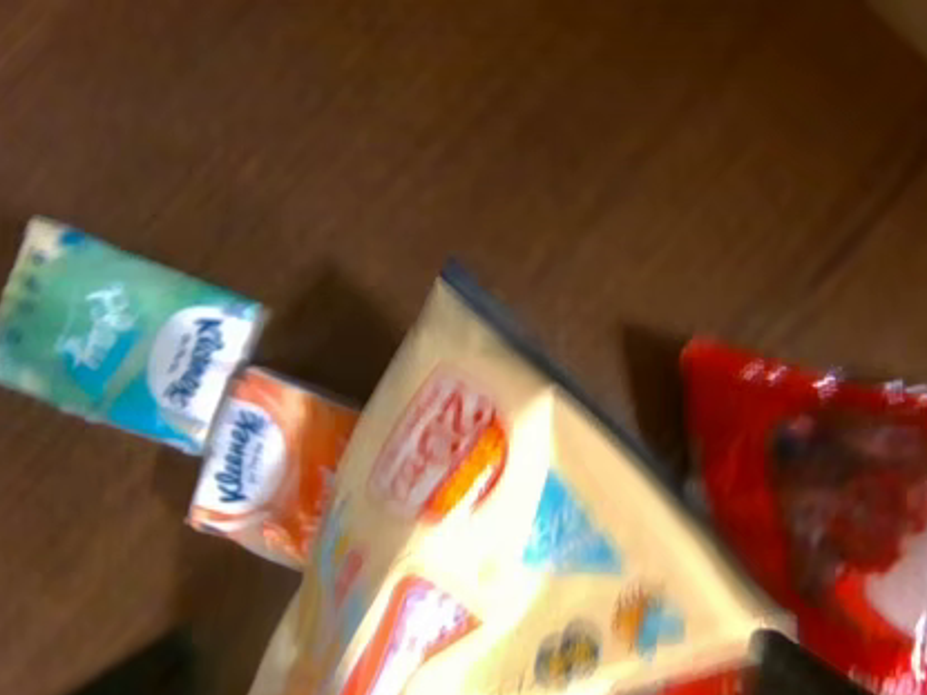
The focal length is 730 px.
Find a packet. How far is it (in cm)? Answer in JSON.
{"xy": [117, 336], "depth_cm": 22.2}
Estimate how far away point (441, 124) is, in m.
0.264
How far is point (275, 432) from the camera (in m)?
0.224
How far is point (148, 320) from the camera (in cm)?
22.2
